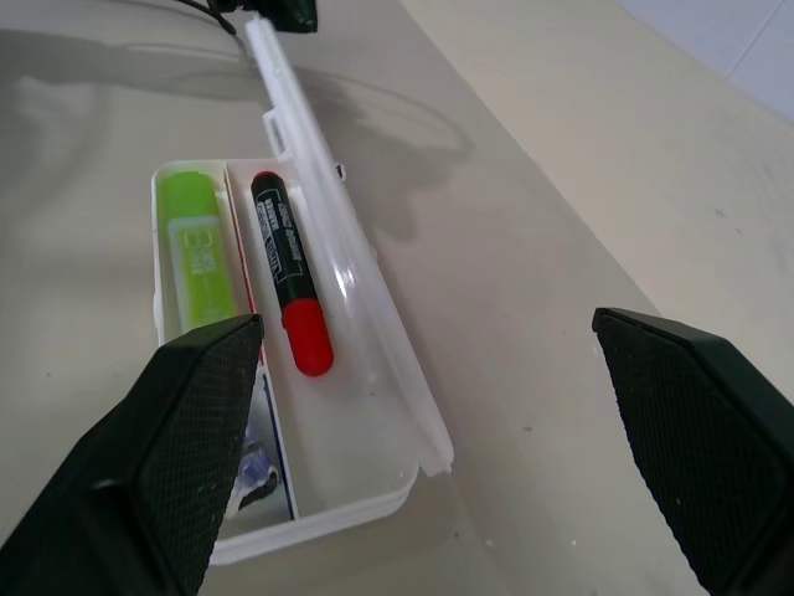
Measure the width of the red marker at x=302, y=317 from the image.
That'd be about 1.6cm.
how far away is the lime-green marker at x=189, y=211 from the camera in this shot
It's roughly 24.1cm from the lens.
